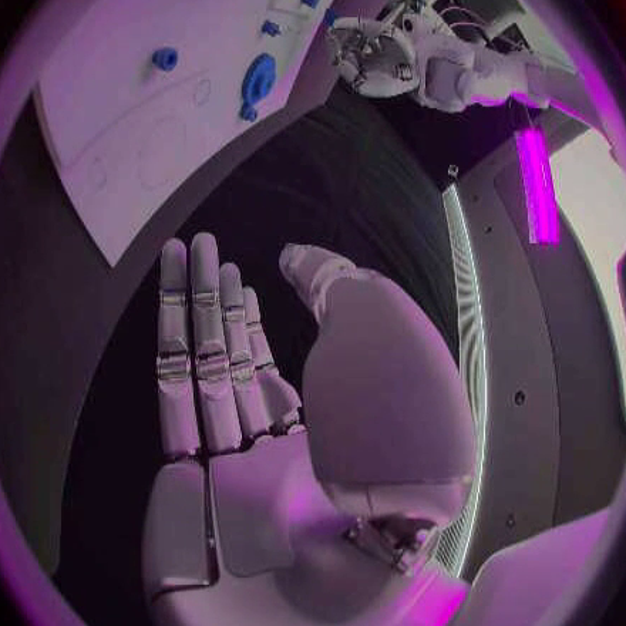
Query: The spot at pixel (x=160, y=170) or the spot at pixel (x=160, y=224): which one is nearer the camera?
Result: The spot at pixel (x=160, y=170)
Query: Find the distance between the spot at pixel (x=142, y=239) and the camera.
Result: Approximately 6.9 inches
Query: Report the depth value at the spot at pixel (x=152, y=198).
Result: Approximately 5.9 inches
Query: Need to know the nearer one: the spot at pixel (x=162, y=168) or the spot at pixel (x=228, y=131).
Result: The spot at pixel (x=162, y=168)
